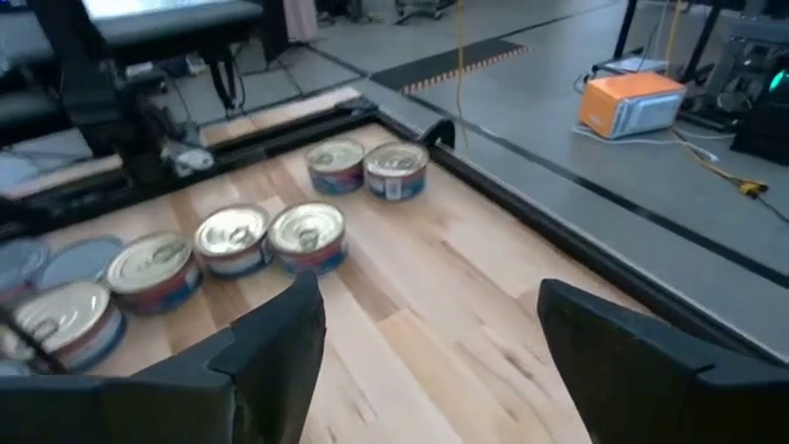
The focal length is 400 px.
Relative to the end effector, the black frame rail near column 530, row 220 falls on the right.
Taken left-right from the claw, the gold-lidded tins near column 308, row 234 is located 11 cm to the left.
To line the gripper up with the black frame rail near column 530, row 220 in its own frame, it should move 15 cm to the right and 11 cm down.
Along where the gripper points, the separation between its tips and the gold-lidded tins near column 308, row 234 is 31 cm.
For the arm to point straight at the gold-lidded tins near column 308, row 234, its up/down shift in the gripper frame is 11 cm down.
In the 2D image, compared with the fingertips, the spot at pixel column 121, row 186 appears higher.
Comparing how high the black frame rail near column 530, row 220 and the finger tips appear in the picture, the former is higher.
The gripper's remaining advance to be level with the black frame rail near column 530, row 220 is 36 cm.
